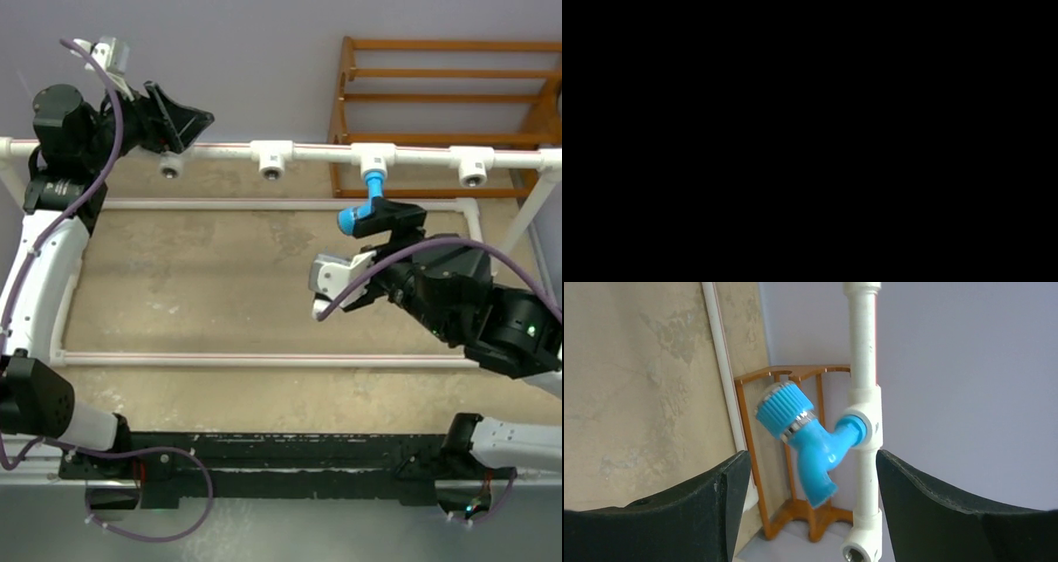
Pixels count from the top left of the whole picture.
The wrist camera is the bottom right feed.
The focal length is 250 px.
Operator: How far from the tips of my gripper is the blue tap at 814,446? I need it in inches.
Robot: about 0.6 inches
